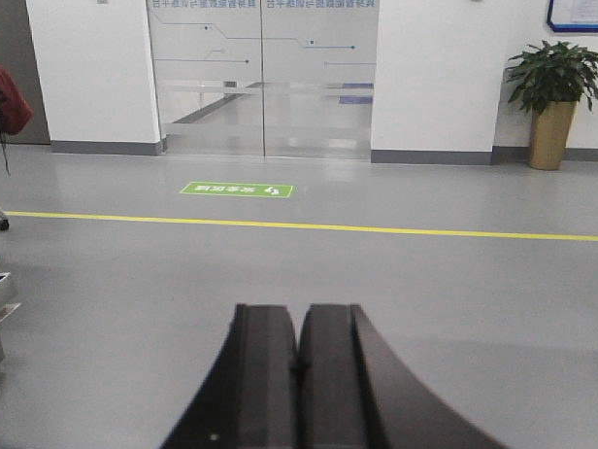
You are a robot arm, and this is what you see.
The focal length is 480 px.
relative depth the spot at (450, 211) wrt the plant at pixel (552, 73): -0.52 meters
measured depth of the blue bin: blue bin not visible
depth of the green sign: 3.26 meters
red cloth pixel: (8, 96)
